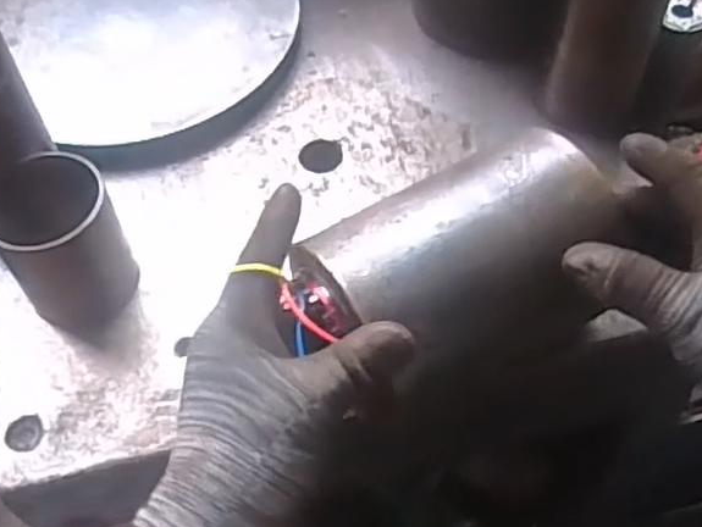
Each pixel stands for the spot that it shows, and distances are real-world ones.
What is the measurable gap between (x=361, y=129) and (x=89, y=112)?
0.194 metres

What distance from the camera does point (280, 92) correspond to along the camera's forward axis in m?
0.611

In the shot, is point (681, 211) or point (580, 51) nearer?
point (681, 211)

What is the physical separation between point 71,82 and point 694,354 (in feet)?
1.505

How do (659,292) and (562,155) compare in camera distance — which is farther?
(562,155)

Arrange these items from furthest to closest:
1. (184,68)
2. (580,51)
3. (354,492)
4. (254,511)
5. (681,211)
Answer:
1. (354,492)
2. (184,68)
3. (580,51)
4. (681,211)
5. (254,511)

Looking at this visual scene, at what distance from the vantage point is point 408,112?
23.58 inches

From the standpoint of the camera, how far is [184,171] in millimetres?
570

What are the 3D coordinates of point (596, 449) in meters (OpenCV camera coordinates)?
(0.243, 0.184, 0.813)

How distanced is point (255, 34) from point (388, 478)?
0.433 m

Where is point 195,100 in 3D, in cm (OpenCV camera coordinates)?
(-11.0, -11.6, 58.0)

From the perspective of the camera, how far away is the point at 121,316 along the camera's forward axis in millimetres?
508

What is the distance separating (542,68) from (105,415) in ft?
1.274

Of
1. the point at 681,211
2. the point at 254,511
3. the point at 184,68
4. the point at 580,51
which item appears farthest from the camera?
the point at 184,68

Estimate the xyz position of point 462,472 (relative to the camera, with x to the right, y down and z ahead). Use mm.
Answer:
(109, 205, 801)

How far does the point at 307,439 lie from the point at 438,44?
395 millimetres

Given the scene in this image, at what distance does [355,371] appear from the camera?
0.357m

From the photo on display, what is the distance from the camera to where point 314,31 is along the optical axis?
2.165 ft

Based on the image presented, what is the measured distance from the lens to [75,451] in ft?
1.510

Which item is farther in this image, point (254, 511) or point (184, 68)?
point (184, 68)

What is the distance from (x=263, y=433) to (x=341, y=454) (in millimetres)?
457

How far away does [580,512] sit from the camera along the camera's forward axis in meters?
0.827

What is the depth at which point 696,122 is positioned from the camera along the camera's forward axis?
2.370 feet
